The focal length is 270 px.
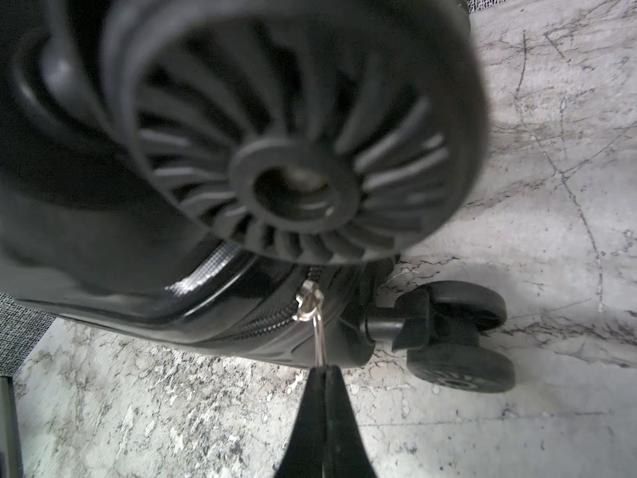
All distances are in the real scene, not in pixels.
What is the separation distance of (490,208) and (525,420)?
132 millimetres

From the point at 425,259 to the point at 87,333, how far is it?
1.774ft

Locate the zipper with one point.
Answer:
(260, 326)

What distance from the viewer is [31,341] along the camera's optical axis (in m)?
0.551

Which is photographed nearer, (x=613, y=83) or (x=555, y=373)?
(x=555, y=373)

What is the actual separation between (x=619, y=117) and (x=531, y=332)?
166 mm

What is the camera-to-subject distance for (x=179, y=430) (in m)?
0.259

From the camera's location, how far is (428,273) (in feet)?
0.674

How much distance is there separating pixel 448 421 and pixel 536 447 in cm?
4.0

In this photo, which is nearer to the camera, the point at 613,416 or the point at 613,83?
the point at 613,416

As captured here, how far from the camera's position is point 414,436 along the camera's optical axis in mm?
162

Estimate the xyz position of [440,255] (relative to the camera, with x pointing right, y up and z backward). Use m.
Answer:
(0.096, -0.012, -0.207)

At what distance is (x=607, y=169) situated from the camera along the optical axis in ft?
0.573

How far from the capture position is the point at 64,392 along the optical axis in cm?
39.9

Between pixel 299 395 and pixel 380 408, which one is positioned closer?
pixel 380 408

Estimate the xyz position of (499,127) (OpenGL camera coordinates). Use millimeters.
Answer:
(165, 95, -236)

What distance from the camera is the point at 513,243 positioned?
0.184m

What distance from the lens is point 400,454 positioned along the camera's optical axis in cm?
16.1
